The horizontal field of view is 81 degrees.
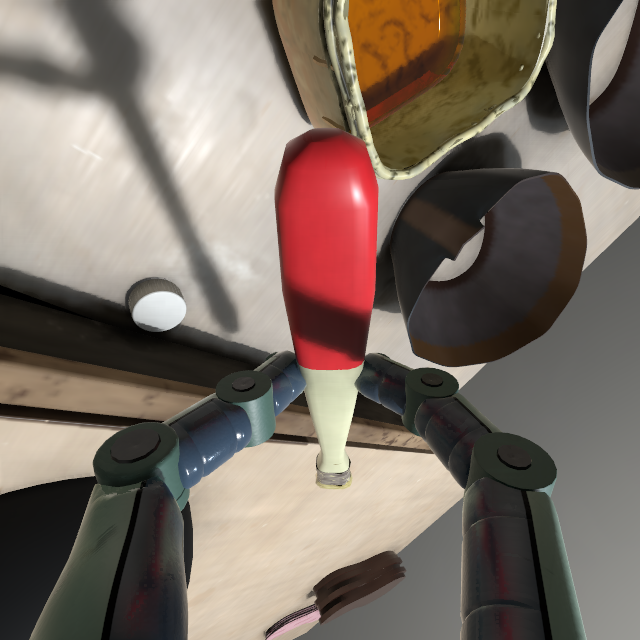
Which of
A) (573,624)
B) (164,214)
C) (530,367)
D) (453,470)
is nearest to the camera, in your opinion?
(573,624)

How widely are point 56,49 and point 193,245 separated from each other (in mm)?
104

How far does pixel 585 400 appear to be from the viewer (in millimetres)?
1029

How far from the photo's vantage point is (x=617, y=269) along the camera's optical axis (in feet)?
3.518

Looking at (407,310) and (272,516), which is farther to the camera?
(272,516)

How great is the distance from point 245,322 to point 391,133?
0.536 feet

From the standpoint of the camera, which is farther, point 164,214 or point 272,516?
point 272,516

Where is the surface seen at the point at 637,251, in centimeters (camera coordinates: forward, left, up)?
(105.5, -89.3, 19.3)

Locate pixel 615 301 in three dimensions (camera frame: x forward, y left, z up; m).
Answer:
(1.053, -0.829, 0.052)

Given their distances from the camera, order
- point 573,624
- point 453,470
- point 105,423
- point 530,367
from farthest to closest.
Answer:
1. point 530,367
2. point 105,423
3. point 453,470
4. point 573,624

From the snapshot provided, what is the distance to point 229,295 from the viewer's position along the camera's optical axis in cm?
26.3

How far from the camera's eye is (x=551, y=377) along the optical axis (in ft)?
3.592

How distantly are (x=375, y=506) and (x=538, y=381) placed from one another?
2.754 feet

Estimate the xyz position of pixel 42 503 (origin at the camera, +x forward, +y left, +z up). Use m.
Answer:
(0.178, 0.132, -0.087)

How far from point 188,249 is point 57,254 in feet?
0.215

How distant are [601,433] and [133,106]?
1.227 metres

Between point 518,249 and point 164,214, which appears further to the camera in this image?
point 518,249

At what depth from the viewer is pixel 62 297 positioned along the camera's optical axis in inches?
8.20

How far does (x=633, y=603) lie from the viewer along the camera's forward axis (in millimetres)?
864

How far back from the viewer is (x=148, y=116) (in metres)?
0.176

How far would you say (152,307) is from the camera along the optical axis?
0.733ft

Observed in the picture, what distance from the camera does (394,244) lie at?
0.984 feet

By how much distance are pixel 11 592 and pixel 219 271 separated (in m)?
0.182
